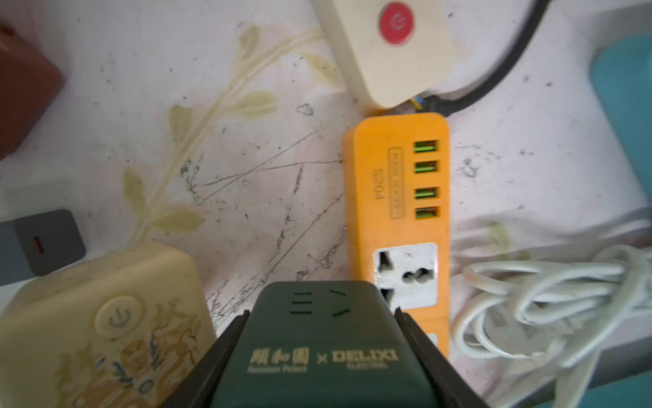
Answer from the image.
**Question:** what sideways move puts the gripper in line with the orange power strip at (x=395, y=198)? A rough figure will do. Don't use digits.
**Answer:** Right thirty-seven millimetres

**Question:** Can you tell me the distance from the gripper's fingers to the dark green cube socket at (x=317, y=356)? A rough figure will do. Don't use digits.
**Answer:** Thirty-six millimetres

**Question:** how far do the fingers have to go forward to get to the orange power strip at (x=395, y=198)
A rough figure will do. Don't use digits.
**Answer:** Forty millimetres

